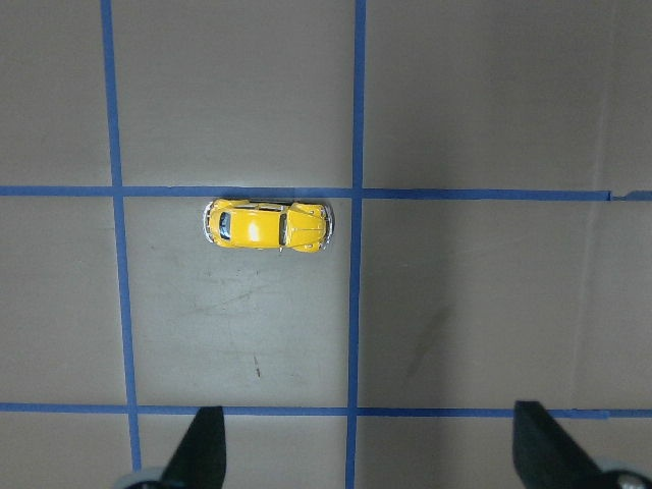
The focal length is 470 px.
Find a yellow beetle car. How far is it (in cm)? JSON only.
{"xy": [300, 226], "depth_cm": 45.0}
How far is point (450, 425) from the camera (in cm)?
52.2
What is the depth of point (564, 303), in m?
0.496
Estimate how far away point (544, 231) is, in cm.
48.2
